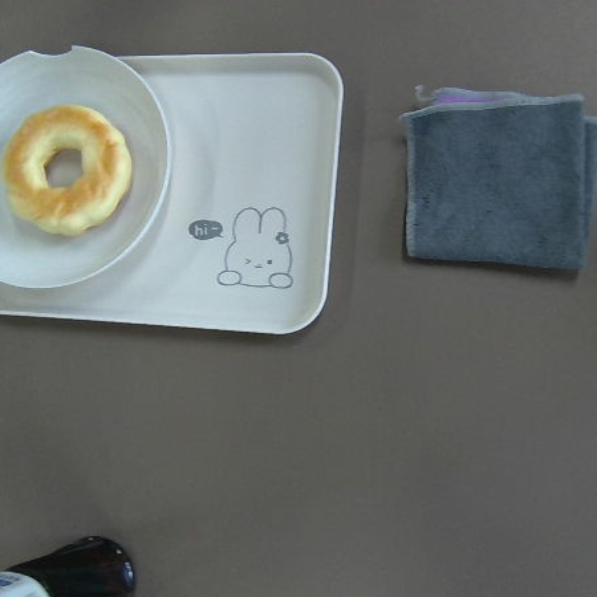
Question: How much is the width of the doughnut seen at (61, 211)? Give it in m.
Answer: 0.103

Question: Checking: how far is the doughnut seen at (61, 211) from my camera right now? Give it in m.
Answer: 0.475

